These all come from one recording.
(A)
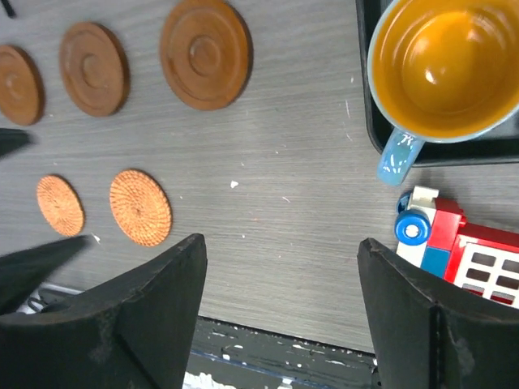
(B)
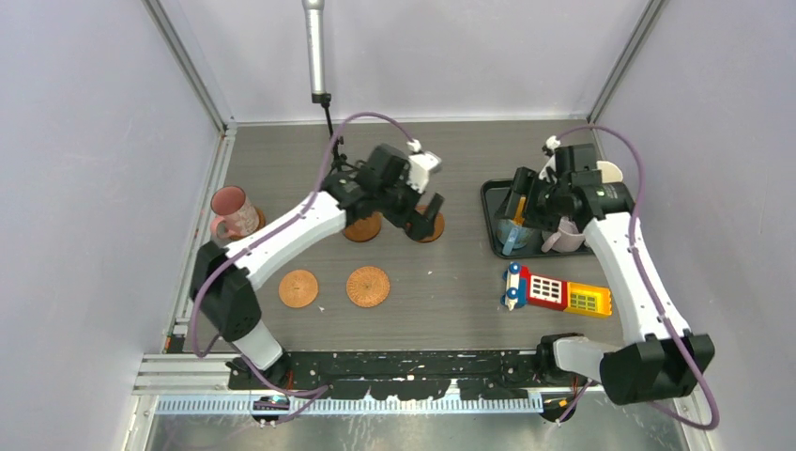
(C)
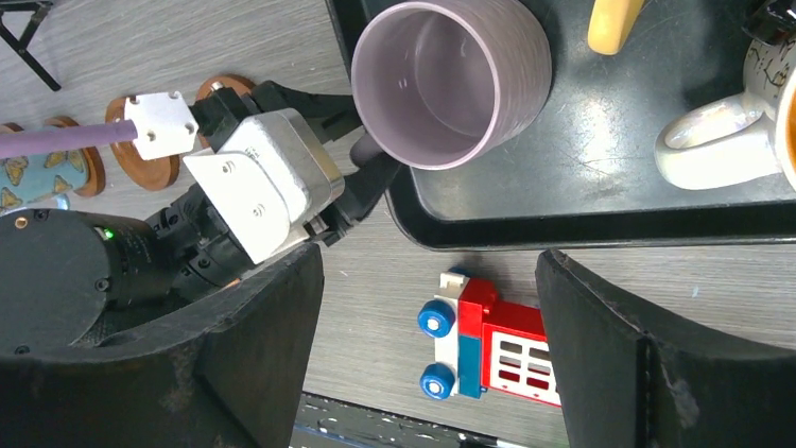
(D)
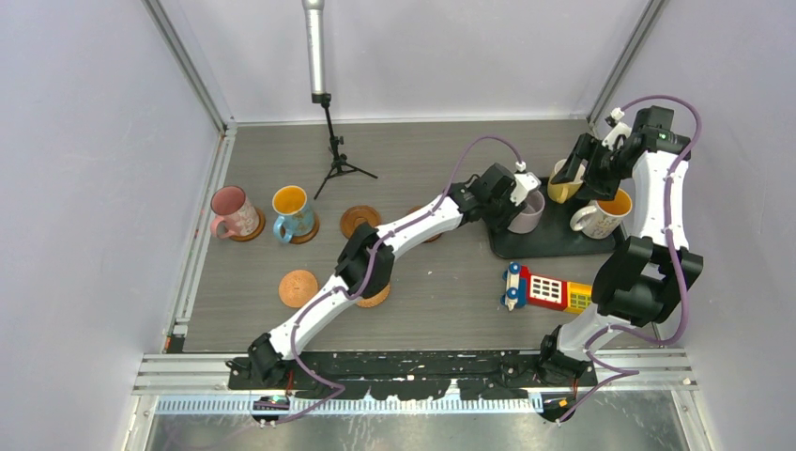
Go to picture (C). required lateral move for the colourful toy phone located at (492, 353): right
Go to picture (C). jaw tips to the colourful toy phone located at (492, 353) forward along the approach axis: 0.053 meters
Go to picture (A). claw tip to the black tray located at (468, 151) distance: 0.201 meters
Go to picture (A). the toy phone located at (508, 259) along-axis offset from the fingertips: 0.051 meters
